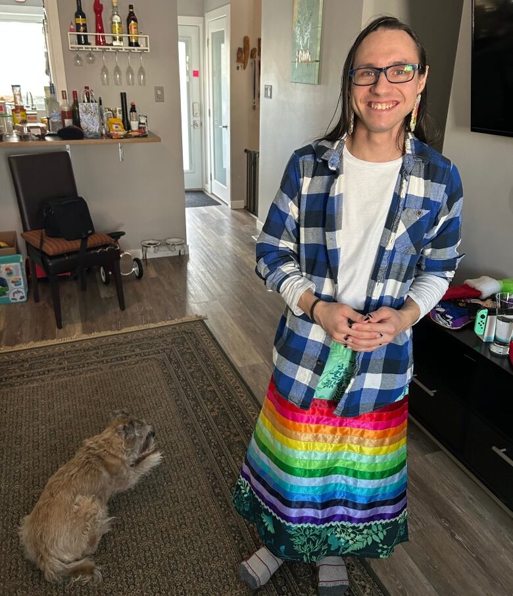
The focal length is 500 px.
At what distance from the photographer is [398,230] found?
1.14m

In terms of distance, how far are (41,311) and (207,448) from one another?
1841 millimetres

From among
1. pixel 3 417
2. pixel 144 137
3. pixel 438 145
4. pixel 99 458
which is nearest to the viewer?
pixel 99 458

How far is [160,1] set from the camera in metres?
3.82

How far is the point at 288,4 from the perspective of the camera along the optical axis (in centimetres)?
387

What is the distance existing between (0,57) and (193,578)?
21.9 feet

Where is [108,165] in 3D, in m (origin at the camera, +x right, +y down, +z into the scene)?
(-1.22, -1.08, 4.10)

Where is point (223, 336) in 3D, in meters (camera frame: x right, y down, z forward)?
(-0.21, 0.24, 3.13)

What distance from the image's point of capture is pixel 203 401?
8.15 feet

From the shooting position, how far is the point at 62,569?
1.56 meters

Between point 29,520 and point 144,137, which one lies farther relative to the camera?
point 144,137

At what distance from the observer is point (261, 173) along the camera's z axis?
484 centimetres

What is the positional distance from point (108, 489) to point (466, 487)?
1401 mm

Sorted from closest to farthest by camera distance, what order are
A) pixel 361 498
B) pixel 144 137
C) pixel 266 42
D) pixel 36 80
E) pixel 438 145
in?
pixel 361 498 < pixel 438 145 < pixel 144 137 < pixel 266 42 < pixel 36 80

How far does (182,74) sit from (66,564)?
239 inches

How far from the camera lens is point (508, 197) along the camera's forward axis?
216 centimetres

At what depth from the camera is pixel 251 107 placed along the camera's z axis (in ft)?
18.8

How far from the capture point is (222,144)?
6.24 m

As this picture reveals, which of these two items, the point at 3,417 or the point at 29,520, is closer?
the point at 29,520

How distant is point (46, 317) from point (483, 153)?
276 cm

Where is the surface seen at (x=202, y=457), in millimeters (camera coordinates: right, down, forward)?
(-231, 678, 2131)

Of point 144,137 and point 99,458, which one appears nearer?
point 99,458

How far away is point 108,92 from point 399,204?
343 cm
